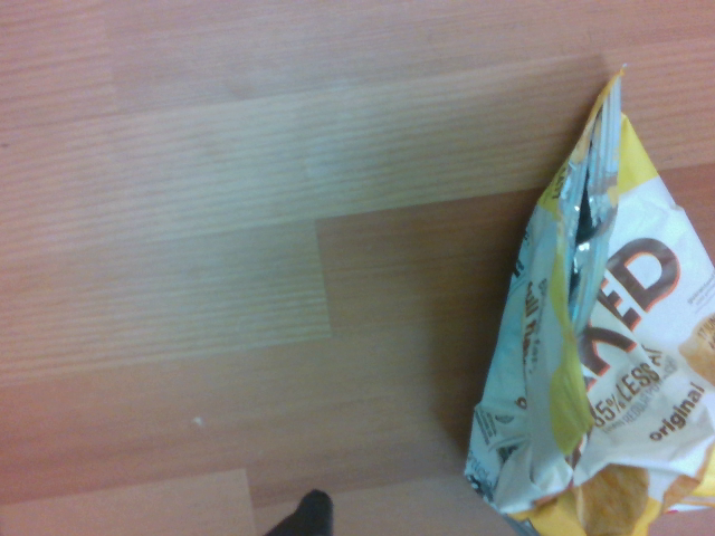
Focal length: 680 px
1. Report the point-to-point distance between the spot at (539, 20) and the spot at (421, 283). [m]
I get 0.089 meters.
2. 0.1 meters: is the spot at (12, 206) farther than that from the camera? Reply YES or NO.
YES
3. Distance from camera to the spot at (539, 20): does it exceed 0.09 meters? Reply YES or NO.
YES
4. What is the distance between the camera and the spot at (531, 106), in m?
0.213 meters or so.
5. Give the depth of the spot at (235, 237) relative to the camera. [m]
Looks like 0.214 meters.
